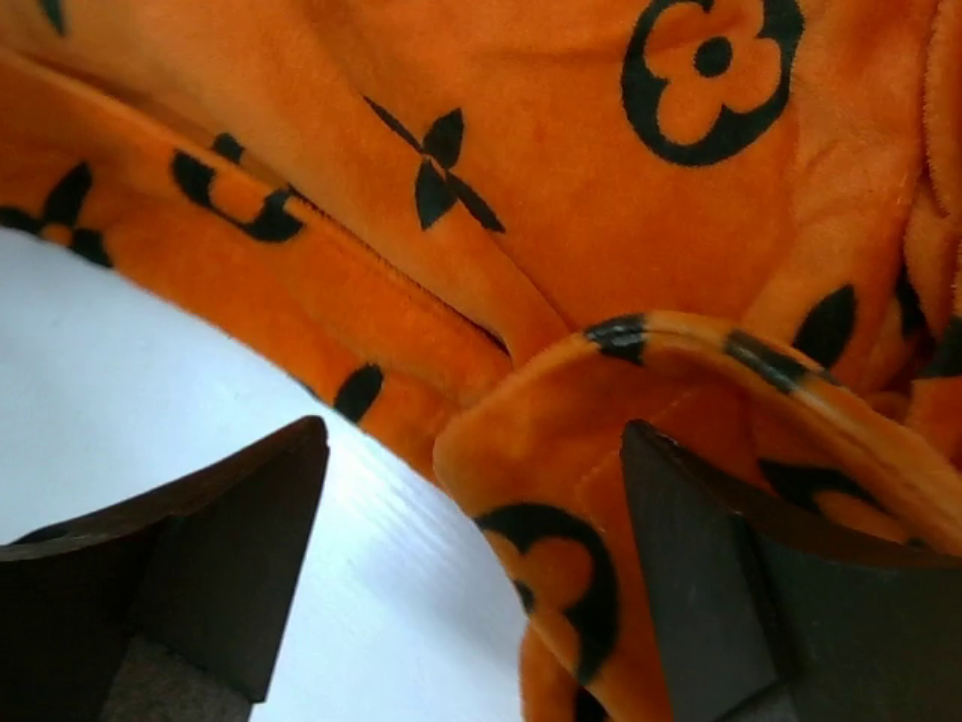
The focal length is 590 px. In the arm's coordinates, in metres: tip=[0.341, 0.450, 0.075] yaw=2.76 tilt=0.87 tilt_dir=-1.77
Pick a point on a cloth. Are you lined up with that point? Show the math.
Cloth: pixel (418, 199)
Spot straight below the gripper: (483, 425)
Offset right in the picture: about -0.017 m
Offset up in the picture: about 0.061 m
Picture right, in the arm's axes = (cos(yaw), sin(yaw)) = (cos(2.76), sin(2.76)) = (-0.928, 0.372)
Picture up, in the arm's axes = (-sin(yaw), cos(yaw)) = (-0.372, -0.928)
Move = offset right * picture right + offset up * picture up = -0.017 * (-0.928, 0.372) + 0.061 * (-0.372, -0.928) = (-0.007, -0.063) m
Target = tip + move = (0.341, 0.450) + (-0.007, -0.063) = (0.334, 0.387) m
Length of the move = sqrt((-0.007)^2 + (-0.063)^2) = 0.063 m
Lined up (within 0.02 m)? 0.063 >= 0.02, so no
